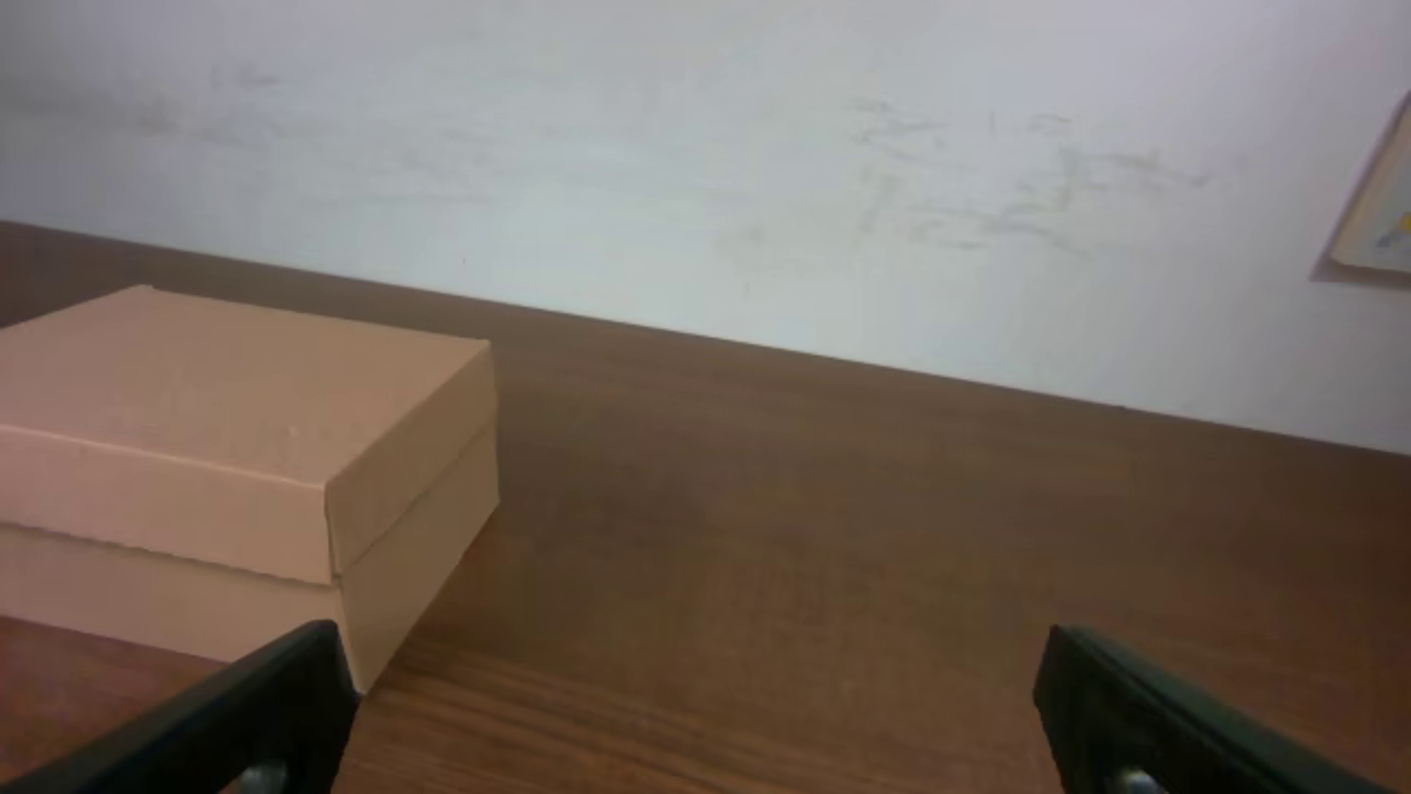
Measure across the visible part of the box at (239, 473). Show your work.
Physical size ≈ 16.1 cm
Endpoints: (210, 656), (266, 309)
Size in pixels = sqrt((266 - 210)^2 + (656 - 309)^2) = 351 px
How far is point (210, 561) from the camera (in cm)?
25.5
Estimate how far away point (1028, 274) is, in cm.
56.9
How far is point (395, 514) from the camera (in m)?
0.286
